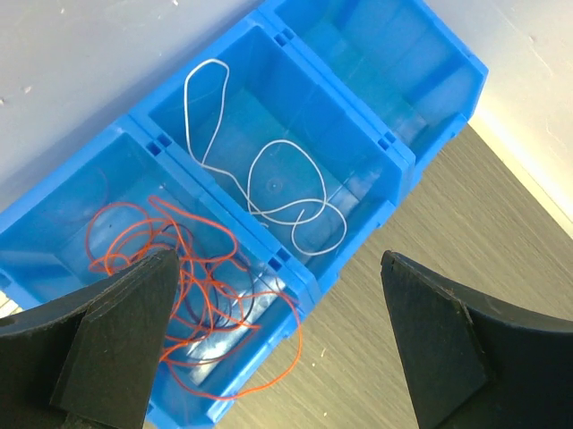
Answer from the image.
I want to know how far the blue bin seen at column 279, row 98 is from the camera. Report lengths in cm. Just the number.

38.5

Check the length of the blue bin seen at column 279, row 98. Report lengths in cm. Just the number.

23.9

